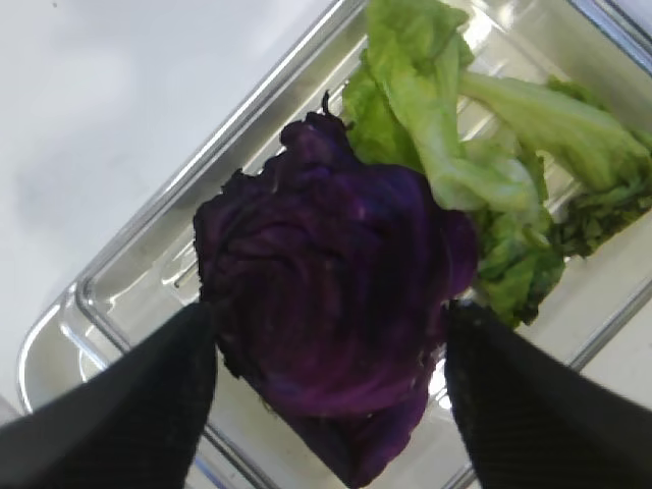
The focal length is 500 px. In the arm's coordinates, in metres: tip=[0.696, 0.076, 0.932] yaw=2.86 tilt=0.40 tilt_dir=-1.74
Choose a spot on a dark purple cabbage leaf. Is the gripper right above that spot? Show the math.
Dark purple cabbage leaf: pixel (331, 255)
Where the gripper would land: (335, 307)
Gap right in the picture ≈ -0.001 m
Gap up in the picture ≈ 0.017 m
Picture right, in the arm's axes = (cos(yaw), sin(yaw)) = (cos(2.86), sin(2.86)) = (-0.961, 0.278)
Picture up, in the arm's axes = (-sin(yaw), cos(yaw)) = (-0.278, -0.961)
Move = gap right × picture right + gap up × picture up = -0.001 × (-0.961, 0.278) + 0.017 × (-0.278, -0.961) = (-0.004, -0.017) m
Target = tip + move = (0.696, 0.076) + (-0.004, -0.017) = (0.692, 0.059) m
Length of the move = √((-0.004)² + (-0.017)²) = 0.017 m
Lined up (within 0.02 m)? 0.017 < 0.02, so yes
